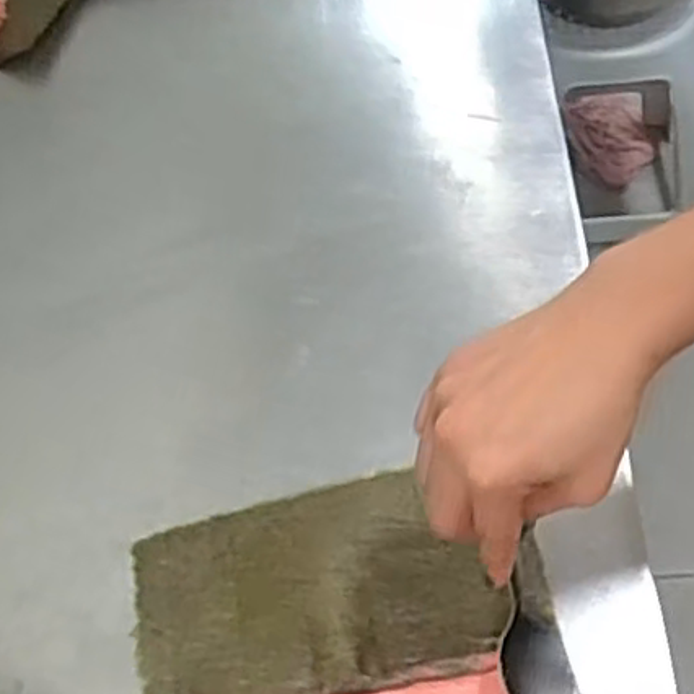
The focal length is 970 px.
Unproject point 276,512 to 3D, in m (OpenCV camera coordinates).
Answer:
(-0.037, 0.087, 0.520)

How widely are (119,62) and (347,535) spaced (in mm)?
439

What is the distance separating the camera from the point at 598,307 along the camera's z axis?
367 mm

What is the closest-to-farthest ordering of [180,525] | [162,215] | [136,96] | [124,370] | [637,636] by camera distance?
[637,636] < [180,525] < [124,370] < [162,215] < [136,96]

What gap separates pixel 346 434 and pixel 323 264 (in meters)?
0.126

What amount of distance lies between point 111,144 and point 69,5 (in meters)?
0.154

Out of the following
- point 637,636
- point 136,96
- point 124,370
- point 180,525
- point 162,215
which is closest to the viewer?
point 637,636

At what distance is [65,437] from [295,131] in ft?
0.867

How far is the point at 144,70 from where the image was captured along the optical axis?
743 millimetres

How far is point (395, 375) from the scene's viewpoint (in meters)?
0.564

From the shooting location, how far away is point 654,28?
121.8 centimetres

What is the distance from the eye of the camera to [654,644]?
1.519 ft

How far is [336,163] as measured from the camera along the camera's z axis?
2.179ft

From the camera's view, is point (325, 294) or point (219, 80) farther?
point (219, 80)

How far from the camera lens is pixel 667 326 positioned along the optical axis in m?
0.353

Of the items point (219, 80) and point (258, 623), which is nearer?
point (258, 623)

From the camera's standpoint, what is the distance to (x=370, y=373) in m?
0.568

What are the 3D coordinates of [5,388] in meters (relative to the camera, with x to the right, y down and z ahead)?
(-0.205, 0.024, 0.599)

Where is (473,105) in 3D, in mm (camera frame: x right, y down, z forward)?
(90, -173, 676)

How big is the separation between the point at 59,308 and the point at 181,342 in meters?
0.089

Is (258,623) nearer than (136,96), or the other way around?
(258,623)

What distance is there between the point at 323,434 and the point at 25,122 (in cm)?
35.9

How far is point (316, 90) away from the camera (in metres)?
0.706
